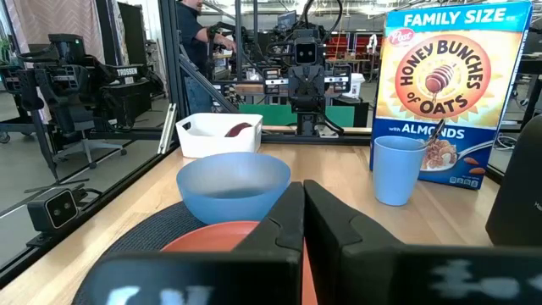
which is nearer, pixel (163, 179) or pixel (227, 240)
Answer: pixel (227, 240)
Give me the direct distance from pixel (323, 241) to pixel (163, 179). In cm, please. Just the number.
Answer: 53.8
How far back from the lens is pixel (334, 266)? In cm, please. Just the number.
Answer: 6.7
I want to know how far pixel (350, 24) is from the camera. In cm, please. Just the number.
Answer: 438.2
